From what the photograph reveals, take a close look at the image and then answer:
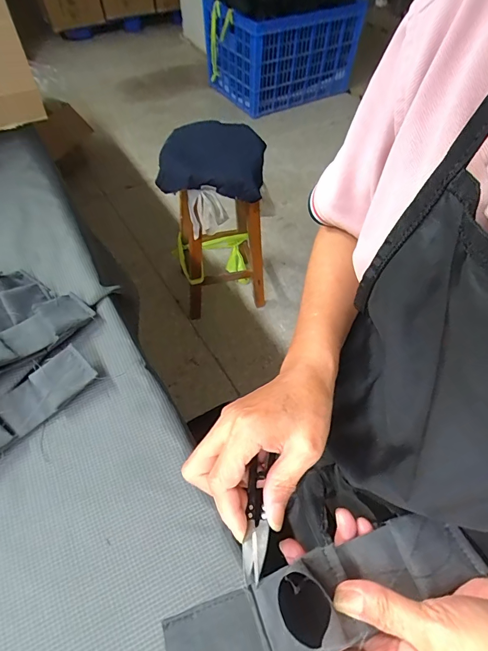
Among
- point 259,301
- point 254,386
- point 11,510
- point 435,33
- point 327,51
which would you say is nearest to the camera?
point 435,33

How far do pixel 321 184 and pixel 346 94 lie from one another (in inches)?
95.60

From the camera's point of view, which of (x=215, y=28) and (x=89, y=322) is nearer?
(x=89, y=322)

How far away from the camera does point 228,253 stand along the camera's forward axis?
1.507 m

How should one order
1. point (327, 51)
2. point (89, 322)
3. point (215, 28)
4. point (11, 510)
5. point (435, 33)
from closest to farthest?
point (435, 33)
point (11, 510)
point (89, 322)
point (215, 28)
point (327, 51)

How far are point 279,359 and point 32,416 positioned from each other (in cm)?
101.8

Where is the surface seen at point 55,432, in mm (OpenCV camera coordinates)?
(-188, 107, 372)

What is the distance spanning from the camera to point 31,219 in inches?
22.83

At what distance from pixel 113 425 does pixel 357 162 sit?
0.333 m

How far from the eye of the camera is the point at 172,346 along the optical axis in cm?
134.7

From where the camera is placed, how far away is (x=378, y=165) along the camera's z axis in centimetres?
26.5

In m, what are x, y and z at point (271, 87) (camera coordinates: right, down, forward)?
(0.150, -1.275, 1.997)

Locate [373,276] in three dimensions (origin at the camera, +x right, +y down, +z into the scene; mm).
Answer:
(80, -30, 229)

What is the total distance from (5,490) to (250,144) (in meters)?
0.953

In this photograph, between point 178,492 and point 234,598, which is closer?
point 234,598

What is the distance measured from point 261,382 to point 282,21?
168.9 centimetres

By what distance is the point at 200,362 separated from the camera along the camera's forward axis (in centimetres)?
135.5

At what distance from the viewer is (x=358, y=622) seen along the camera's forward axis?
0.675ft

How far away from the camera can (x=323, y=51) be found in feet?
6.758

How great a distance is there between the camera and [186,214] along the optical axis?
1.224m

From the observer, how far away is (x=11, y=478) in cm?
34.6

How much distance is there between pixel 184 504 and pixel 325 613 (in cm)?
18.0

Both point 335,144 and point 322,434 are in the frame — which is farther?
point 335,144
